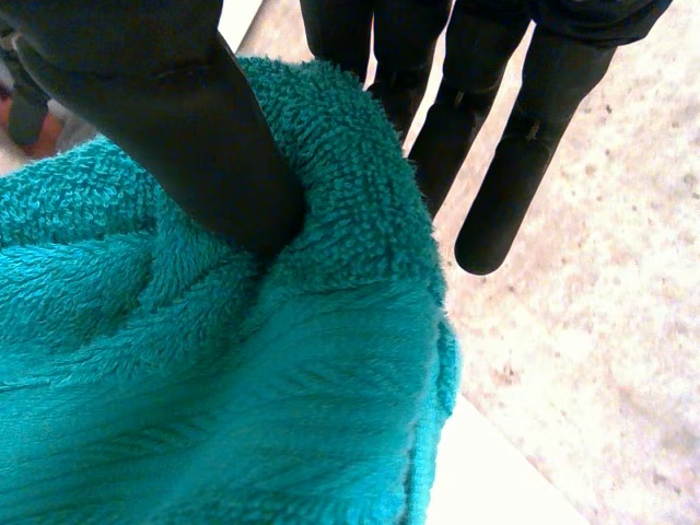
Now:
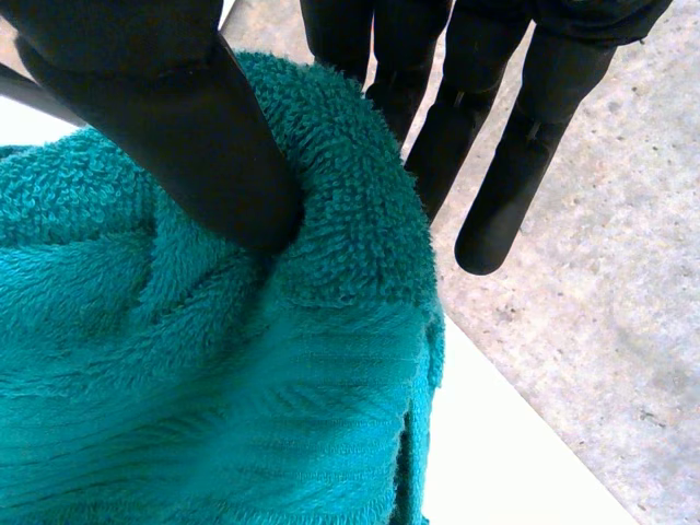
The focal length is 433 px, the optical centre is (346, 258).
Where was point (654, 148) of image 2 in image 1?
[633, 208]
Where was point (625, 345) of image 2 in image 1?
[628, 405]
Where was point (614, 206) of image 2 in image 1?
[601, 264]
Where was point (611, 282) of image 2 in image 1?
[607, 341]
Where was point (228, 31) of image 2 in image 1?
hidden
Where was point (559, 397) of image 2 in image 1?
[567, 462]
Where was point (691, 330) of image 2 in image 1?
[694, 388]
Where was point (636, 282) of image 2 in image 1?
[631, 341]
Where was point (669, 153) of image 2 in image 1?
[649, 213]
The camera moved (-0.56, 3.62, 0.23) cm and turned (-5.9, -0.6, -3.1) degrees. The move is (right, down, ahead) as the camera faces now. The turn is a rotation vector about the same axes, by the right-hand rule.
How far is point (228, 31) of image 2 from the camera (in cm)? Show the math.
In image 1: hidden, so can't triangulate
Depth by eye ≈ 87.5 cm
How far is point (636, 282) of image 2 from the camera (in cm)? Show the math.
In image 1: (631, 341)
Lens distortion: small
Corrected for the turn = (631, 341) rotated by (5.9, 0.6, 3.1) degrees = (629, 311)
Shift in y = 311 − 282 = 29 px
Pixels from centre = 311 − 258 = 53 px
Depth = (focal length × move down − pixels from centre × move ahead) / shift = (433 × 3.62 − 53 × 0.23) / 29 = (1567.46 − 12.19) / 29 = 1555.27 / 29 = 53.6 cm
